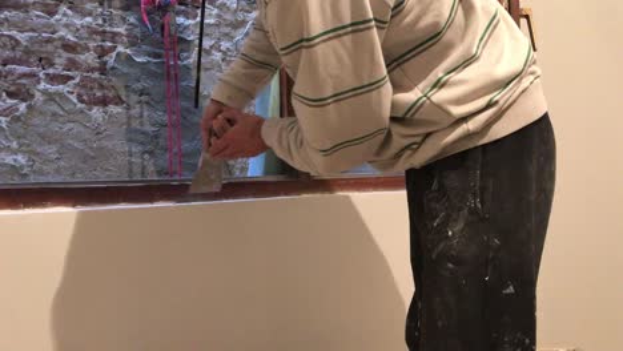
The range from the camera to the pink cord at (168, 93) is 3.14 metres.
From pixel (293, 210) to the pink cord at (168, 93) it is 1.02 metres.
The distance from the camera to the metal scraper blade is 2.11 metres.
